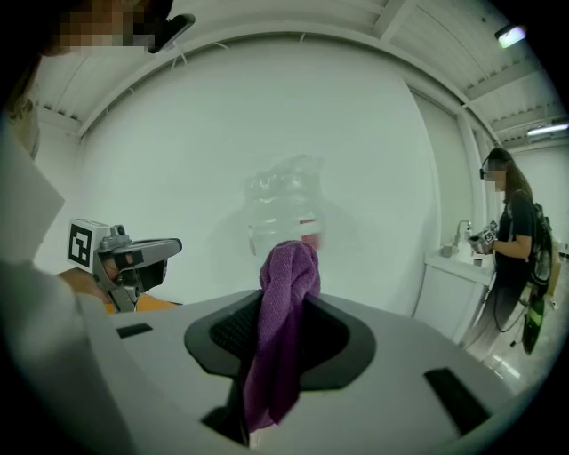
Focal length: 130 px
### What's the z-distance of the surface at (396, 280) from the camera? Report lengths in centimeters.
approximately 78.0 cm

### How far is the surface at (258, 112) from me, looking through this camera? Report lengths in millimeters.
approximately 676 mm

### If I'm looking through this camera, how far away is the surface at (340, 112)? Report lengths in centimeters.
approximately 68.5 cm

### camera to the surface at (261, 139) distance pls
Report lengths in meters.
approximately 0.690 m

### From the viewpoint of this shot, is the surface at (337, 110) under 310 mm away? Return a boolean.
false

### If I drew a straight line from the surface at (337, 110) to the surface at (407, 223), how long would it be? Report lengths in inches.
approximately 35.2 in

